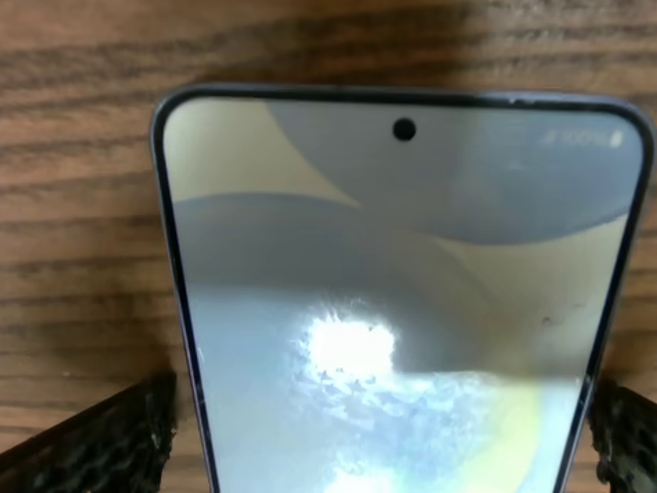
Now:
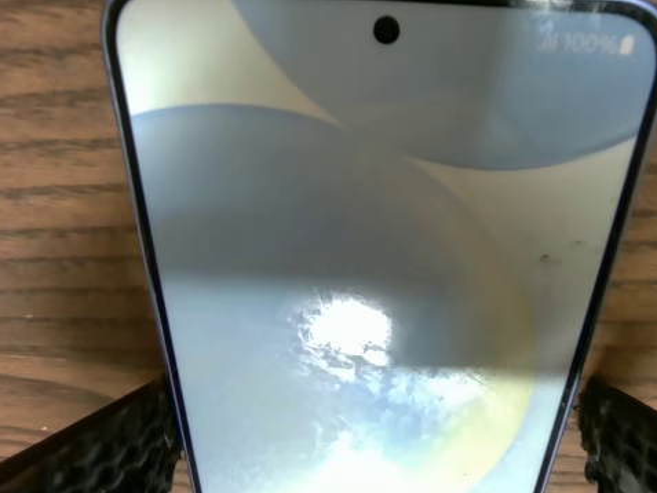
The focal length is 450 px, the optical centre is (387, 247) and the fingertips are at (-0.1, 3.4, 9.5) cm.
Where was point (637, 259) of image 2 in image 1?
[632, 313]
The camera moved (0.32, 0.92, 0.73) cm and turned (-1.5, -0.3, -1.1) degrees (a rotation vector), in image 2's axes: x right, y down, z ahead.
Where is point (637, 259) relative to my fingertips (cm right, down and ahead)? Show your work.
In image 1: (632, 313)
Lens distortion: small
Corrected for the turn = (632, 313) rotated by (1.5, 0.3, 1.1) degrees = (633, 306)
Parallax in y = 306 − 259 = 47 px
Pixels from centre = 306 − 247 = 59 px
Depth = (focal length × move down − pixels from centre × move ahead) / parallax = (450 × 0.92 − 59 × 0.73) / 47 = (414 − 43.07) / 47 = 370.93 / 47 = 7.9 cm
Right of the camera = (x − centre x) × depth / focal length = (637 − 387) × 7.9 / 450 = 4.4 cm
Down from the camera = (y − centre y) × depth / focal length = (259 − 247) × 7.9 / 450 = 0.2 cm
Offset = (right, down, depth) − fingertips = (4.4, 0.2, 7.9) − (-0.1, 3.4, 9.5) = (4.5, -3.2, -1.6) cm
Between the fingers? no
